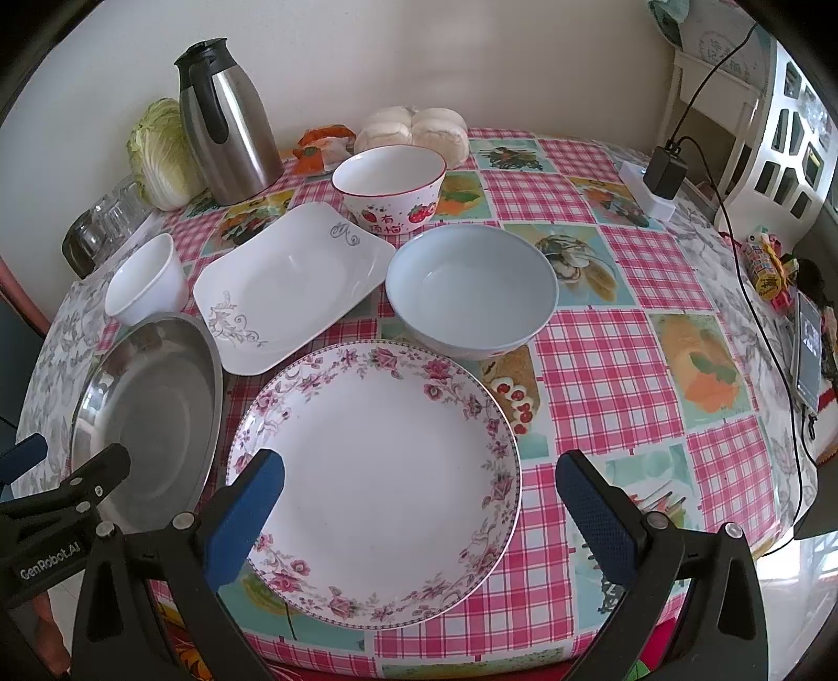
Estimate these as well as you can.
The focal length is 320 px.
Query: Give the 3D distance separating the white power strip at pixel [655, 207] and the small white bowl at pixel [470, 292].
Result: 32.9 cm
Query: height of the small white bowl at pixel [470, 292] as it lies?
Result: 5.5 cm
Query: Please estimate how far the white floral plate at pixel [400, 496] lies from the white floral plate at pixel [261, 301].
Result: 21.1 cm
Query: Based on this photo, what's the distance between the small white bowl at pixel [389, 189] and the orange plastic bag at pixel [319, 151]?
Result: 14.0 cm
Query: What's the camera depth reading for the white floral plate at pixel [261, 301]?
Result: 27.1 cm
